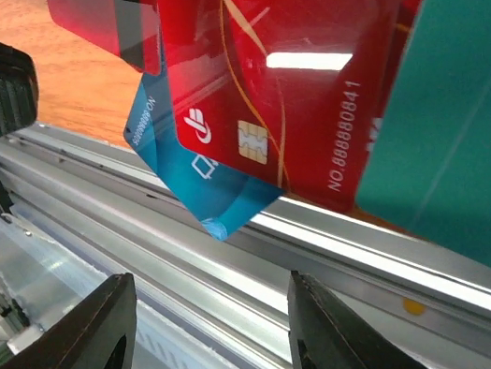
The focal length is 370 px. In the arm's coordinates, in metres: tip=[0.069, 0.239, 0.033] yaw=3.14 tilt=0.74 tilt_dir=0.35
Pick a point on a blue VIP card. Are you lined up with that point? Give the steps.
Blue VIP card: at (223, 198)
Where the gripper would land, going straight down: (286, 214)
Error right in the picture ≈ -0.017 m
Error up in the picture ≈ 0.005 m
Picture right, in the arm's axes = (cos(yaw), sin(yaw)) = (cos(3.14), sin(3.14)) = (-1.000, 0.002)
Picture up, in the arm's axes = (-sin(yaw), cos(yaw)) = (-0.002, -1.000)
Move = error right × picture right + error up × picture up = -0.017 × (-1.000, 0.002) + 0.005 × (-0.002, -1.000) = (0.017, -0.005) m
Target = tip + move = (0.069, 0.239) + (0.017, -0.005) = (0.086, 0.234) m
Length of the move = √(0.017² + (-0.005)²) = 0.018 m
Lined up (within 0.02 m)? 0.018 < 0.02, so yes
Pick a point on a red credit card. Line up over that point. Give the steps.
Red credit card: at (278, 27)
Where the gripper would land, going straight down: (286, 214)
Error right in the picture ≈ -0.003 m
Error up in the picture ≈ 0.062 m
Picture right, in the arm's axes = (cos(yaw), sin(yaw)) = (cos(3.14), sin(3.14)) = (-1.000, 0.002)
Picture up, in the arm's axes = (-sin(yaw), cos(yaw)) = (-0.002, -1.000)
Move = error right × picture right + error up × picture up = -0.003 × (-1.000, 0.002) + 0.062 × (-0.002, -1.000) = (0.003, -0.062) m
Target = tip + move = (0.069, 0.239) + (0.003, -0.062) = (0.072, 0.177) m
Length of the move = √(0.003² + (-0.062)²) = 0.062 m
Lined up already (within 0.02 m)? 0.062 ≥ 0.02, so no
